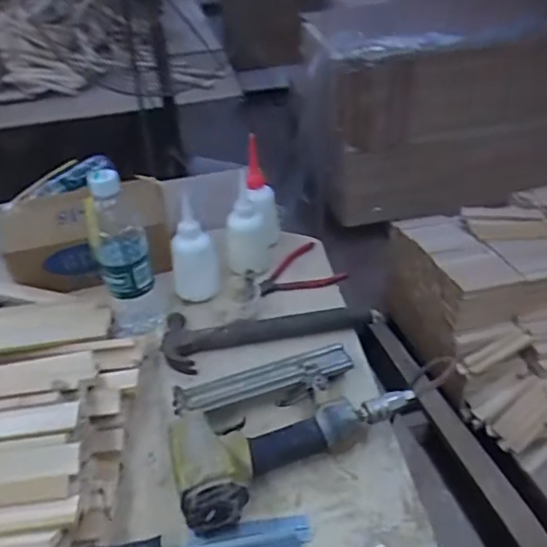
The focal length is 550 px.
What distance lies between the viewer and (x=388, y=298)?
1689 millimetres

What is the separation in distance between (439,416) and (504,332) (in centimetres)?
24.8

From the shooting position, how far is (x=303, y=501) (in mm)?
541

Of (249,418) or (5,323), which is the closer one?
(249,418)

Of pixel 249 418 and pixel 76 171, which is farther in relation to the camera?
pixel 76 171

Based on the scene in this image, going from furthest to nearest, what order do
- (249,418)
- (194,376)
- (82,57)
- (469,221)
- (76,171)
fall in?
1. (82,57)
2. (469,221)
3. (76,171)
4. (194,376)
5. (249,418)

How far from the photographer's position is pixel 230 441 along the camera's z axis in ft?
1.78

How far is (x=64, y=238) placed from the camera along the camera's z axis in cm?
79.5

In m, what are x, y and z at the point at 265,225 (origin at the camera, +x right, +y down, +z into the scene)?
(-0.012, -0.075, 0.849)

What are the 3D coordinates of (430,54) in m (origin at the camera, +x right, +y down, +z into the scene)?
(0.478, -0.670, 1.676)

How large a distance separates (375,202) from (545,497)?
114.5cm

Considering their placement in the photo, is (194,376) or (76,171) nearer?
(194,376)

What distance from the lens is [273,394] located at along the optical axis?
622 mm

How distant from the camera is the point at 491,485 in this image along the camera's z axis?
46.59 inches

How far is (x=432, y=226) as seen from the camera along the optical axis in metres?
1.47

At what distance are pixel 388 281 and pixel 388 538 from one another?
119.6cm

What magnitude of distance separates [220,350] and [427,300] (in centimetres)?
80.1

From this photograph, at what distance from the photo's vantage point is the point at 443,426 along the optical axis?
4.228 ft

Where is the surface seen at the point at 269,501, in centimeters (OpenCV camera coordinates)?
(-0.4, 22.6, 54.5)

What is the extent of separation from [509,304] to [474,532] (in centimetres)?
50.2

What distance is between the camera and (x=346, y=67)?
5.270 feet

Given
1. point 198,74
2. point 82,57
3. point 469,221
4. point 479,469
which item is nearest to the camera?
point 479,469

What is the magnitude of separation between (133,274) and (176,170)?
0.92 m
